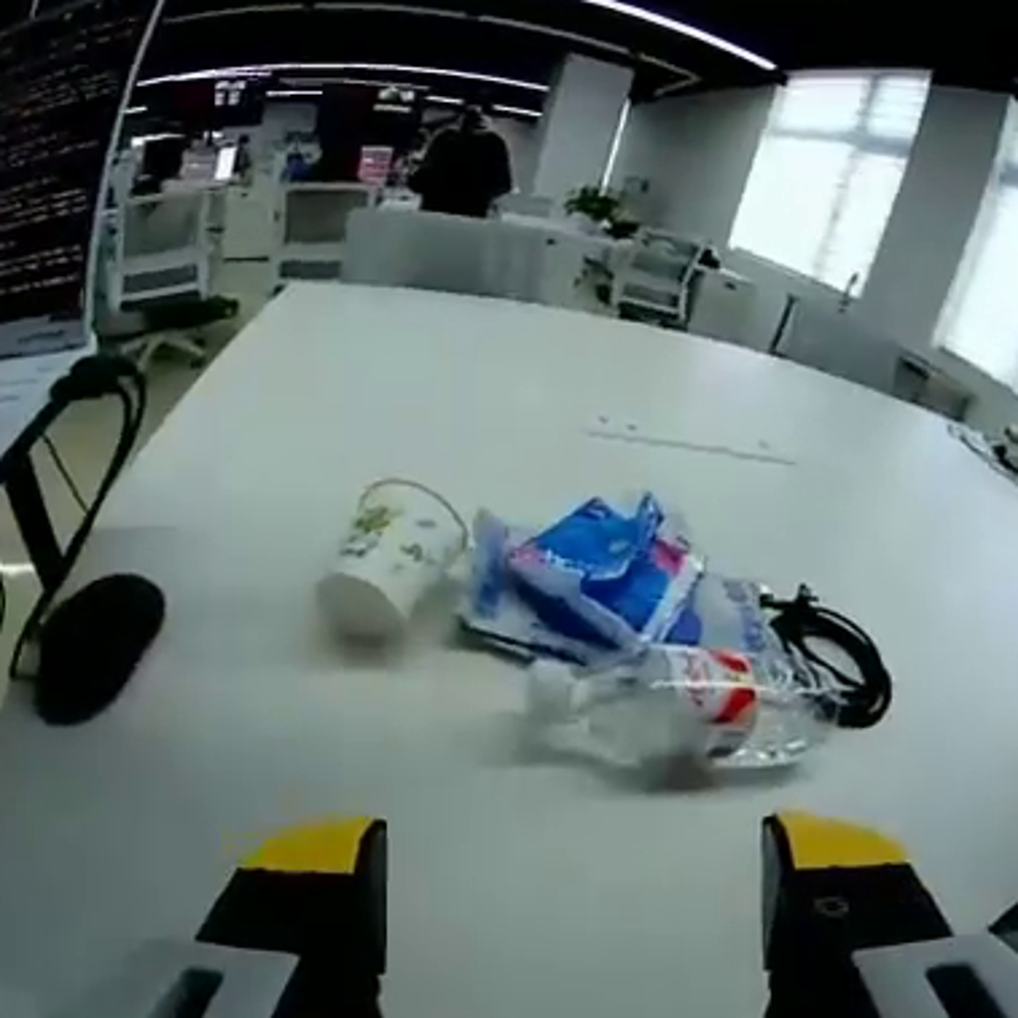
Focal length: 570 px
Question: Would sliding the paper cup rightward in the image start closing the horizontal gap to the bottle at (670, 702)?
A. no
B. yes
Answer: B.

Question: If the arm picks up objects in order from the left of the image to the right, which does it grab first, the bottle at (670, 702) or the paper cup?
A. the bottle
B. the paper cup
Answer: B.

Question: Is the pixel column number of the black mouse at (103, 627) lower than that of the image's centre column?
A. yes
B. no
Answer: A.

Question: To move the black mouse away from the middle of the image, do I slide it left or right?
A. left
B. right
Answer: A.

